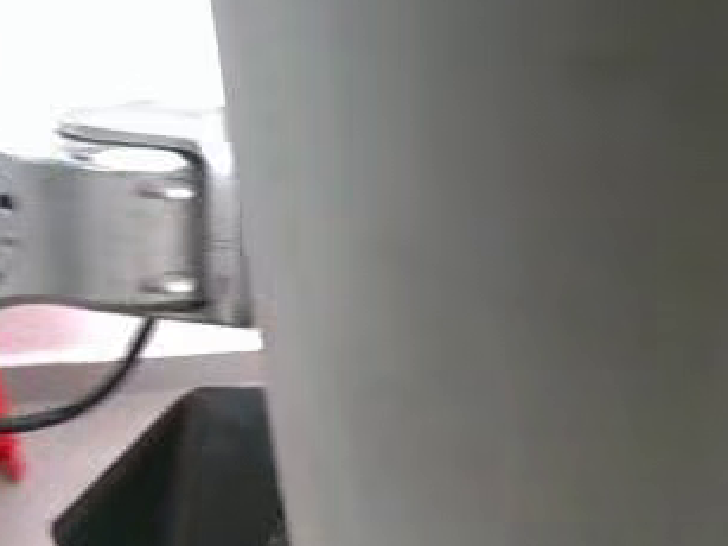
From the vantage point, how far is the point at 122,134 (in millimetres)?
245

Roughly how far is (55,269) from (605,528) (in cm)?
22.9

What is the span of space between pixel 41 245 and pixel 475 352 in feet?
0.740

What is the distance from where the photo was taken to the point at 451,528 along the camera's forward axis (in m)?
0.050

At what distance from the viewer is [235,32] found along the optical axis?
5.0cm

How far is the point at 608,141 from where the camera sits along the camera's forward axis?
4.0 cm

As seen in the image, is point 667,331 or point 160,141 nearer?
point 667,331

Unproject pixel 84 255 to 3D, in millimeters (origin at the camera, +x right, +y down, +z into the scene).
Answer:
(-69, -4, 255)

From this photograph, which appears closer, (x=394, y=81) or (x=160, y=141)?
(x=394, y=81)

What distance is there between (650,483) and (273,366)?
0.024 meters

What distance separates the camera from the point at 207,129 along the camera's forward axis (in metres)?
0.247

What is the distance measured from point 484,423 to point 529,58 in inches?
0.69

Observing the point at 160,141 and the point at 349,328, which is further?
the point at 160,141

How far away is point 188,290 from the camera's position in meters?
0.261

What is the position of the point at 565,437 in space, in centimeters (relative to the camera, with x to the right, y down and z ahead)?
(1.0, 0.8, 4.6)

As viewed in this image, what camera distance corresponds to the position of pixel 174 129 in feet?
0.808

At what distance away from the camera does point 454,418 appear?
0.157 ft

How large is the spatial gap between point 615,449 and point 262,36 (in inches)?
1.03

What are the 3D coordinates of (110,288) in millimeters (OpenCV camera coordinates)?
(-63, 4, 259)

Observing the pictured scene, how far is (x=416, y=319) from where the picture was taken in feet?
0.154
